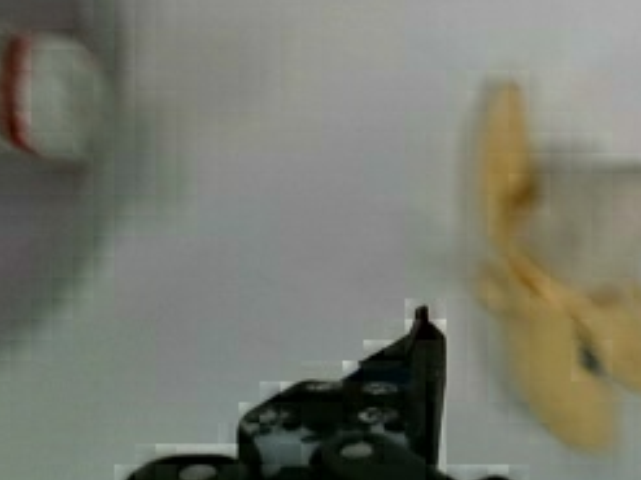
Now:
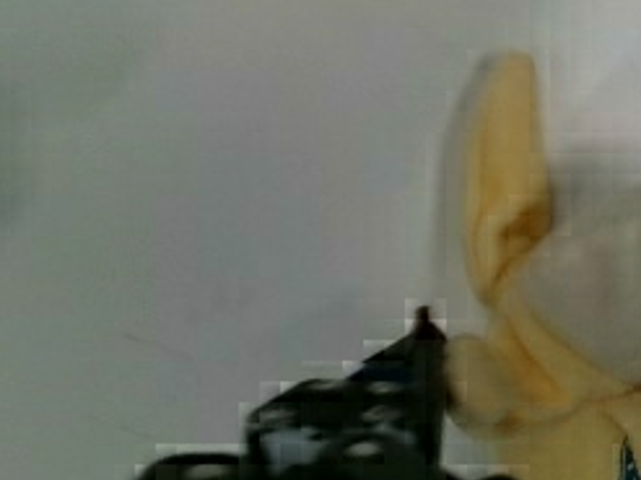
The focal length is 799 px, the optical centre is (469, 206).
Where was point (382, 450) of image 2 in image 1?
on the gripper
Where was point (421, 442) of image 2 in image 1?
on the gripper
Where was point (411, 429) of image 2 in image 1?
on the gripper
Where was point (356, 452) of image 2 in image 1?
on the gripper
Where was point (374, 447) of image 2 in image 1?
on the gripper
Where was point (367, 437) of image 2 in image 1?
on the gripper
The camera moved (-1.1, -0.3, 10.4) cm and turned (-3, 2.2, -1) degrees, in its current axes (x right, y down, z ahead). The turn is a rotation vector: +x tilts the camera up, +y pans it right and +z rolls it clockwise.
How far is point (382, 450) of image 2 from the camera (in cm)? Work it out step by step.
Match in image 1: it moves with the camera, so can't triangulate
Depth by eye ~ 10.3 cm
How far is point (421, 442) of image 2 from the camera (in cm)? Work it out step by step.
Match in image 1: it moves with the camera, so can't triangulate
Depth by eye ~ 11.5 cm
